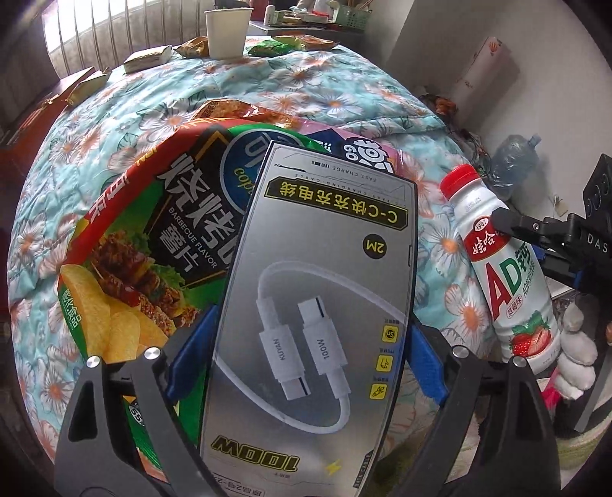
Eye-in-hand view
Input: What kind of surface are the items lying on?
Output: They are on a table covered with a light blue floral cloth.
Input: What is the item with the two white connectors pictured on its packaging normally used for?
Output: It is normally used for charging electronic devices.
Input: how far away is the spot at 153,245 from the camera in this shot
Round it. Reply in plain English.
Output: Roughly 4 inches.
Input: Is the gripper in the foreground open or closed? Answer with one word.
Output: Open
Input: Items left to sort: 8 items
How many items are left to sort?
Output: 8 items
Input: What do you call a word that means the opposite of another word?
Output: An antonym
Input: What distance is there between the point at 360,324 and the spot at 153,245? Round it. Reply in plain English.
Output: Roughly 4 inches.
